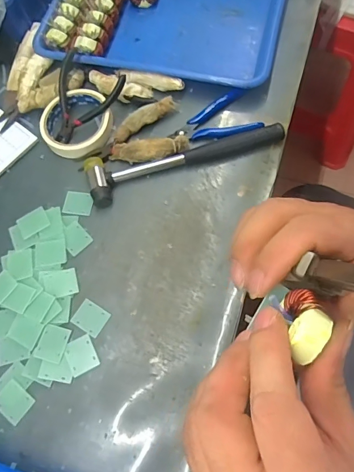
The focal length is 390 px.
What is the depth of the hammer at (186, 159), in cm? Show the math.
Opposite edges: (90, 194), (280, 123)
True size across the view ≈ 24.9 cm
Size in the image = √((280 - 90)² + (194 - 123)²) = 203 px
Distance = focal length × true size / size in the image = 390 × 24.9 / 203 = 47.8 cm
